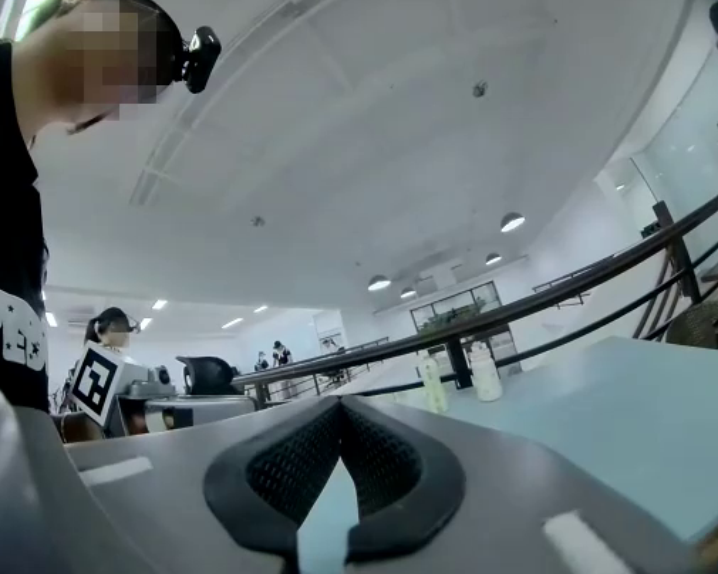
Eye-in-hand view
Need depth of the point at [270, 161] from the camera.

Looks like 260.2 cm.

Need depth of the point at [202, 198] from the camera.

Looks like 263.0 cm.

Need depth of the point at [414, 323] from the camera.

Looks like 717.7 cm.

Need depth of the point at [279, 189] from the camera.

Looks like 313.6 cm.

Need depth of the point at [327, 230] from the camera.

Looks like 460.5 cm.

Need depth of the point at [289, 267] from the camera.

Looks like 454.8 cm.

